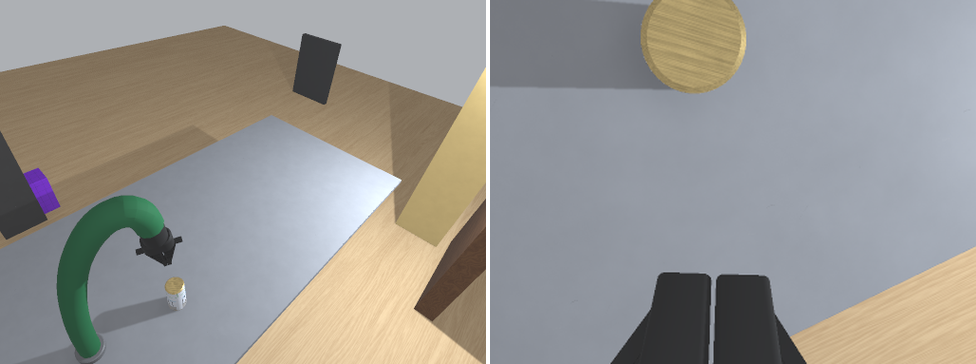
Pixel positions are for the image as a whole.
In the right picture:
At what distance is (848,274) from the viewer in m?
0.50

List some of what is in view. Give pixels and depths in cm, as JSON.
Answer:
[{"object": "can", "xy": [692, 38], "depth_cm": 31.8}]

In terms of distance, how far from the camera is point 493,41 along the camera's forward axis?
1.359ft

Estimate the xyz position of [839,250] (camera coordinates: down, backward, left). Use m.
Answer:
(0.067, -0.492, -0.103)

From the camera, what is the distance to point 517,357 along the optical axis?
0.47 meters

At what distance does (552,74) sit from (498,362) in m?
0.27

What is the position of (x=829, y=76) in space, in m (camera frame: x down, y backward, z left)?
(-0.093, -0.458, -0.085)

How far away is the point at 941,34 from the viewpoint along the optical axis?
464 millimetres

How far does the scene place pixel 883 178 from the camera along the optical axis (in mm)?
484

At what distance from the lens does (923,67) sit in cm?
46.8

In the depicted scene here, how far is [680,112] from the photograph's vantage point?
1.462 ft

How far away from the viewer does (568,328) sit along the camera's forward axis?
47.0cm
